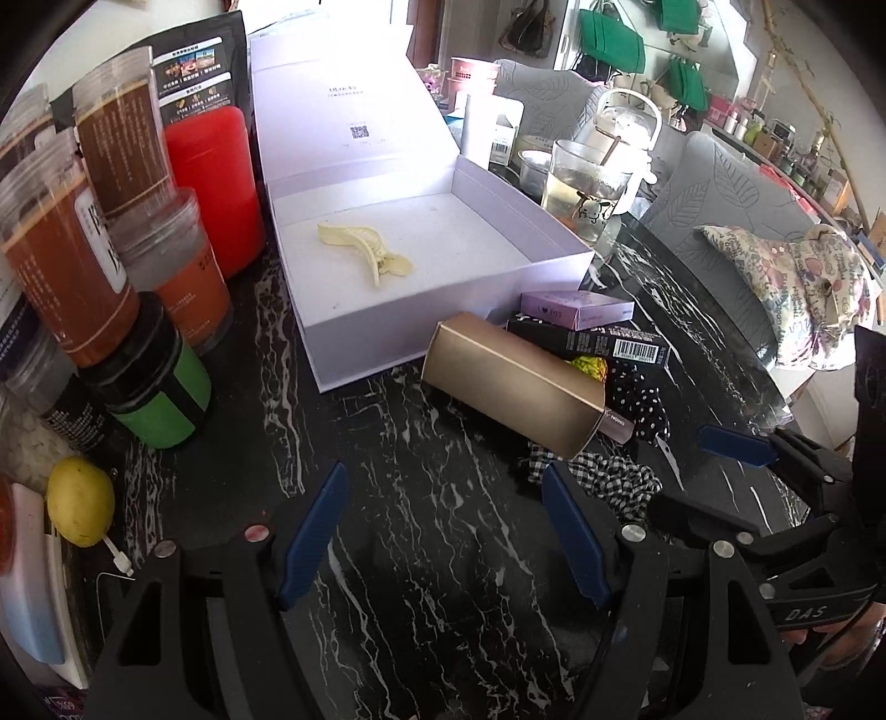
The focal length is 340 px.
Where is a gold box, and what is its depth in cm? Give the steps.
Position in the image: (484, 366)
Opposite edges: (433, 337), (597, 428)
Apparent span = sqrt((597 - 433)**2 + (428 - 337)**2) = 188 px
Actual span ~ 10.0 cm
Distance from the camera = focal length * actual span / apparent span = 340 * 10.0 / 188 = 18.1 cm
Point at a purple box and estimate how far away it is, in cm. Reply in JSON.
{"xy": [580, 308], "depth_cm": 19.7}
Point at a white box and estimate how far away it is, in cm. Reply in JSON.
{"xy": [355, 141], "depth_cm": 29.5}
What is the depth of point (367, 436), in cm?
19.5
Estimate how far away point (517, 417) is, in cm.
17.8
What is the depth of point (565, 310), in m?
0.204
